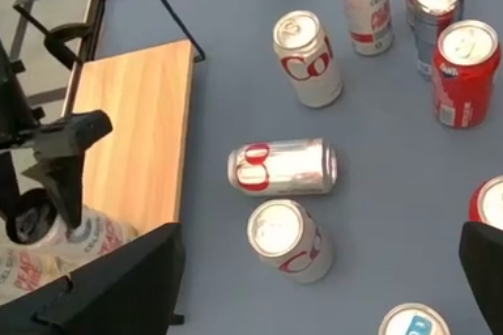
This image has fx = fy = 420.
Prompt: If this photo were flipped horizontally, left to right, would the red can located at [467, 54] be on the right or left side of the silver can located at [301, 38]? Format: JSON
Response: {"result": "left"}

Prompt: If the silver can located at [301, 38] got shoved away from the red can located at [467, 54], would it move to the right from the camera's view? Format: JSON
Response: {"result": "no"}

